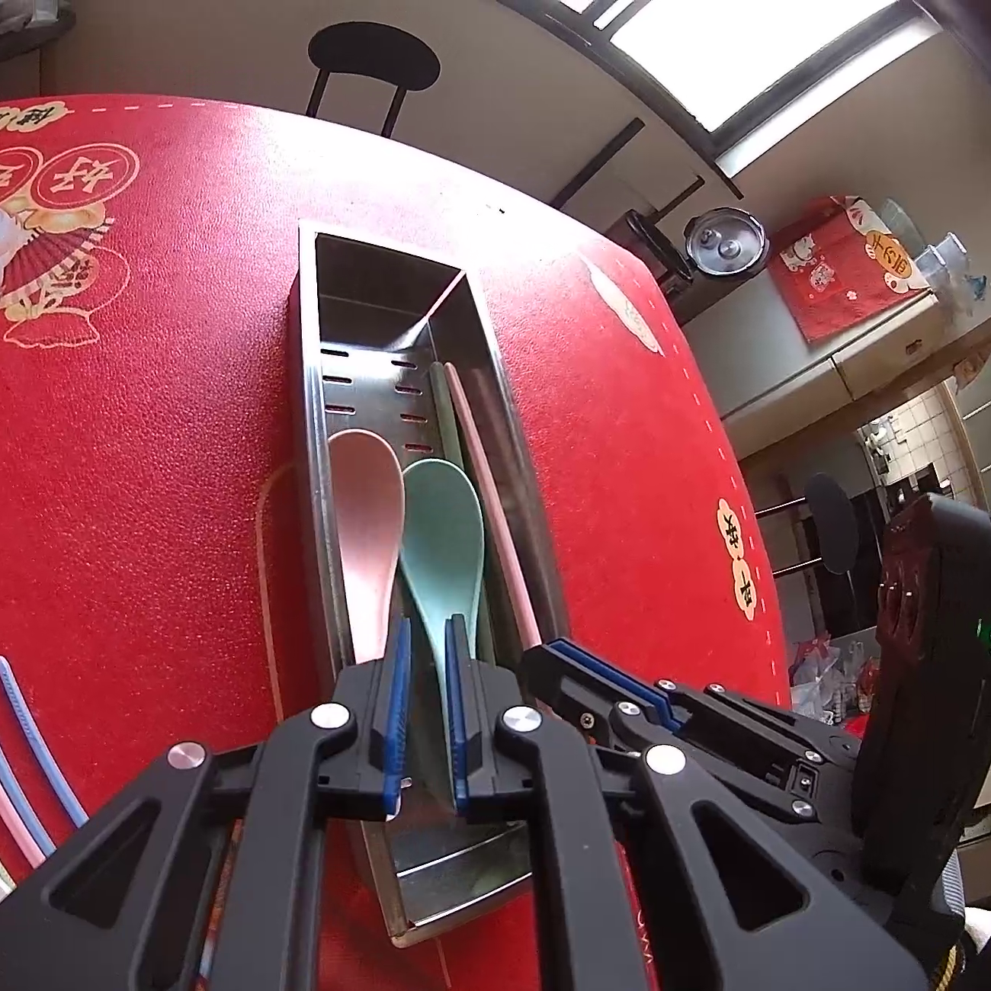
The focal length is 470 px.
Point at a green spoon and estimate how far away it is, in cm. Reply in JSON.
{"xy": [444, 531], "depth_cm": 19.3}
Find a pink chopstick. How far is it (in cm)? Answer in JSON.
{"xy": [525, 617], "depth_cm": 17.8}
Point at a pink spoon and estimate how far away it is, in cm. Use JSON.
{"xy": [368, 486], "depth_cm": 17.7}
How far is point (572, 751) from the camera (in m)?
0.070
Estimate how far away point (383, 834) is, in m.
0.112
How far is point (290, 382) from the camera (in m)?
0.196
